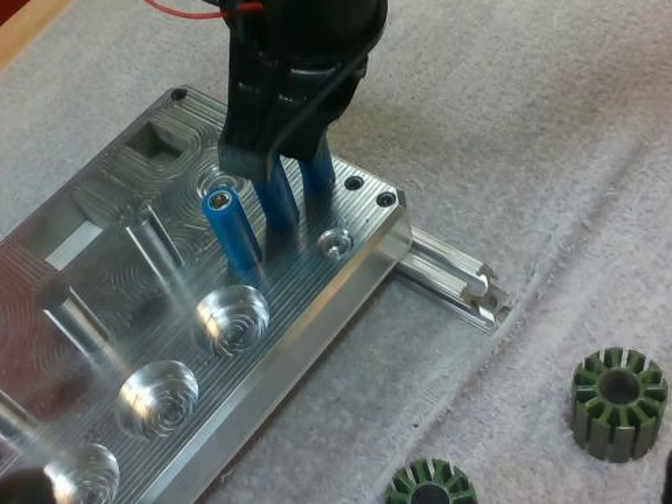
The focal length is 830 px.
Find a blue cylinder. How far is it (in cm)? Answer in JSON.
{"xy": [220, 205], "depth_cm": 39.5}
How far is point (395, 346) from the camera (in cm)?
44.1
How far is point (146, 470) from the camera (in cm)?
37.0
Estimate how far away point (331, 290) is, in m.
0.408
